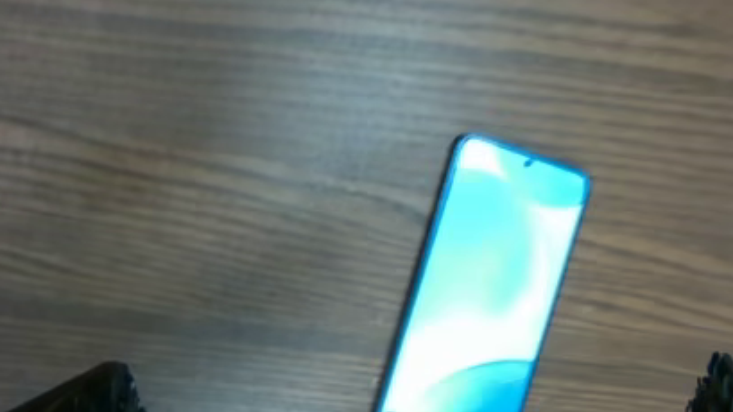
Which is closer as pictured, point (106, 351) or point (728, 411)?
point (728, 411)

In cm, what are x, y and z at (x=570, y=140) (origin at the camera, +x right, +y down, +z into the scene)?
(10.6, -3.4, 29.3)

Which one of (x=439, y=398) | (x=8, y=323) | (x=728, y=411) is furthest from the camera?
(x=439, y=398)

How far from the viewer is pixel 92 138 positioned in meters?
0.250

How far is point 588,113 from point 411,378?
162 mm

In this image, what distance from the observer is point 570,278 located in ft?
0.991

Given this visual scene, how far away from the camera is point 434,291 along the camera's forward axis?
28.0 cm

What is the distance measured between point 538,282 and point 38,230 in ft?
0.738

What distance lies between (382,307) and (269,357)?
0.057 m

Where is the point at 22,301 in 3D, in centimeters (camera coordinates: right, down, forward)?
(-13.9, 3.9, 25.2)

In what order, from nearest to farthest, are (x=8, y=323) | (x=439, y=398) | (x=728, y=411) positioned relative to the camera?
1. (x=728, y=411)
2. (x=8, y=323)
3. (x=439, y=398)

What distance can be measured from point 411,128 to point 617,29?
4.89 inches

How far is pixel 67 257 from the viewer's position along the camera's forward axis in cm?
25.3

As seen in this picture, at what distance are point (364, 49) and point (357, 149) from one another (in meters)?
0.046

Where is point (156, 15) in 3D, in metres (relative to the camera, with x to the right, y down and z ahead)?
(-0.086, -0.079, 0.248)

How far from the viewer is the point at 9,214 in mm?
247

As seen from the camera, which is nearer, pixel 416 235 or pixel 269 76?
pixel 269 76

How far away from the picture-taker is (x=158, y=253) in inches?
10.24

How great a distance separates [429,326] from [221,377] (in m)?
0.098

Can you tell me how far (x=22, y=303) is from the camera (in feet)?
0.828

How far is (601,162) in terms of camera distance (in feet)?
0.978

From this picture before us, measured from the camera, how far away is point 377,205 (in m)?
0.276

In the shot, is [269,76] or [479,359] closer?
[269,76]
